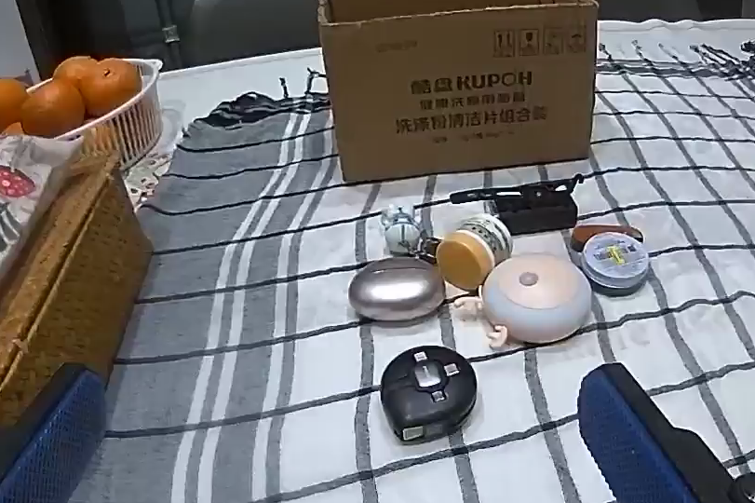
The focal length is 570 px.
* **open cardboard box in frame:** Y
* **black round gadget (x, y):** x=428, y=394
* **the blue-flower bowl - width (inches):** No blue-flower bowl visible
